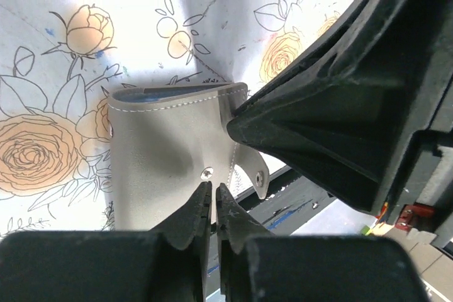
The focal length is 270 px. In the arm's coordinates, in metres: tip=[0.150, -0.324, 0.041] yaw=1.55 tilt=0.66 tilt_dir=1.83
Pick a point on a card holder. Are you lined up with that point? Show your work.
Card holder: pixel (175, 150)
Where the gripper would land if lowered straight down: (199, 174)
Gap right in the picture ≈ -0.014 m
Gap up in the picture ≈ 0.025 m
Picture right, in the arm's axes = (cos(yaw), sin(yaw)) = (cos(1.55), sin(1.55)) = (0.021, 1.000)
Picture up, in the arm's axes = (-sin(yaw), cos(yaw)) = (-1.000, 0.021)
Move = gap right × picture right + gap up × picture up = -0.014 × (0.021, 1.000) + 0.025 × (-1.000, 0.021) = (-0.025, -0.013) m
Target = tip + move = (0.150, -0.324) + (-0.025, -0.013) = (0.125, -0.337) m
Distance to move = √((-0.025)² + (-0.013)²) = 0.028 m
Lined up (within 0.02 m)? 0.028 ≥ 0.02, so no
